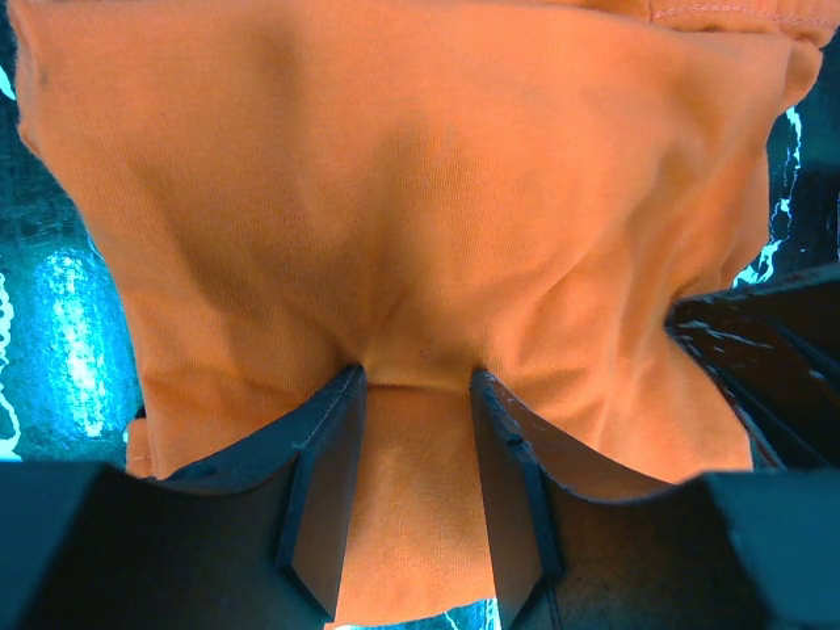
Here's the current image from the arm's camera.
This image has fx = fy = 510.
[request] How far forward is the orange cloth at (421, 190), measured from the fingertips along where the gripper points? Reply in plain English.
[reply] Counting only the direction the gripper points, the orange cloth is ahead of the jaw tips by 0.026 m.
